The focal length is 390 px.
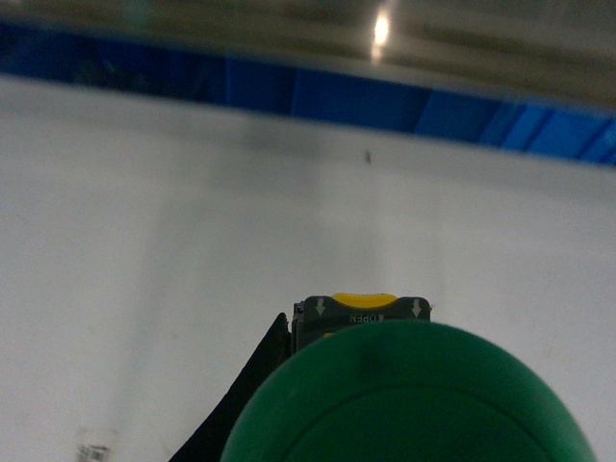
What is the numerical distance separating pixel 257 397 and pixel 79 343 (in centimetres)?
17.3

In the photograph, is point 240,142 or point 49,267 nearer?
point 49,267

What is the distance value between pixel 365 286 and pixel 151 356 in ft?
0.391

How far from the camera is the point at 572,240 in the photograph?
25.2 cm

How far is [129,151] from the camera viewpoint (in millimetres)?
255

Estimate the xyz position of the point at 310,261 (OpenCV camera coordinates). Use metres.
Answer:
(-0.004, 0.012, 0.229)

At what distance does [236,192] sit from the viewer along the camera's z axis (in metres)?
0.247

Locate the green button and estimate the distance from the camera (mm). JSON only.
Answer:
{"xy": [404, 398], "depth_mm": 61}

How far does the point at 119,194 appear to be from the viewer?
0.786 ft

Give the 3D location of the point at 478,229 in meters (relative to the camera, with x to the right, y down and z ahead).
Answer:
(0.103, -0.007, 0.249)

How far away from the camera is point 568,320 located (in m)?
0.226

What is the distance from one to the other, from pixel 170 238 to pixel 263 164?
0.076 meters

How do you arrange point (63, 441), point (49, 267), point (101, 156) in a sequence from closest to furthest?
point (63, 441)
point (49, 267)
point (101, 156)

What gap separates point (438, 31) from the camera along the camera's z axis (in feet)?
0.608

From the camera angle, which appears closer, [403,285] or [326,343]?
[326,343]

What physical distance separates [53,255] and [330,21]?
0.195 metres

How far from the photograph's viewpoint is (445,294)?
0.743 ft

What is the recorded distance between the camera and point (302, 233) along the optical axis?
0.777 ft
